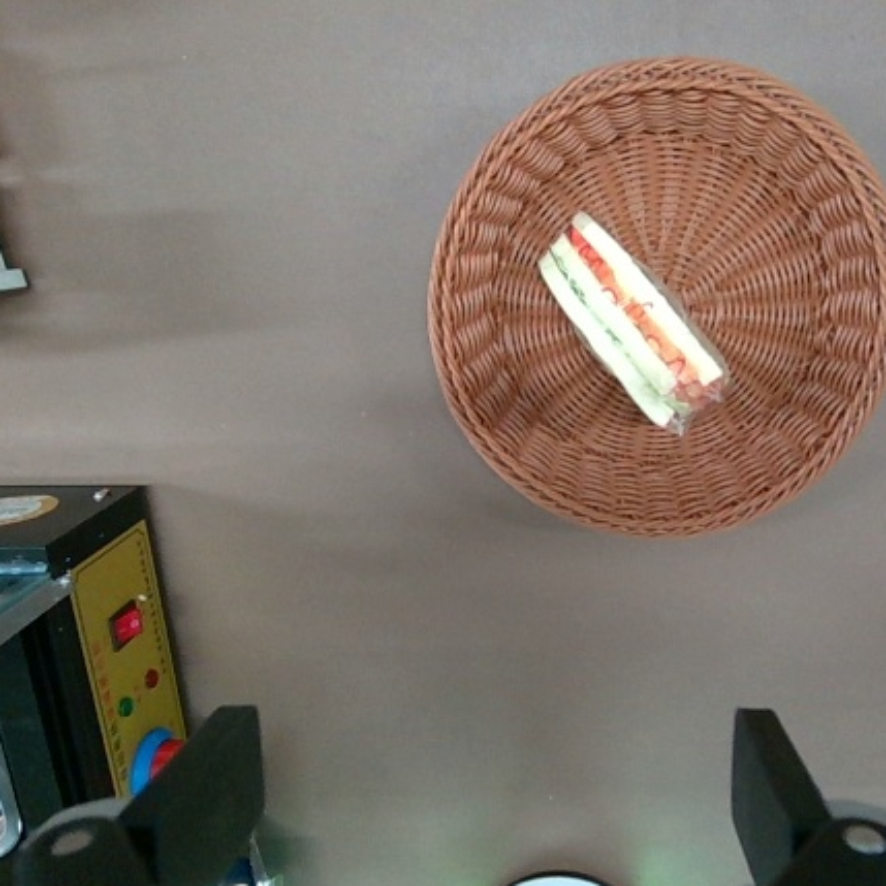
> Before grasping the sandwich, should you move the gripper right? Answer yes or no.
yes
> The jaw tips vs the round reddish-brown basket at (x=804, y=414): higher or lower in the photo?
lower
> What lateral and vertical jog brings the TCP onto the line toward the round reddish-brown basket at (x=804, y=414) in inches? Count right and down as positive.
6.9, -0.9
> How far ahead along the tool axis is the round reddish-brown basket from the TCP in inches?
15.0
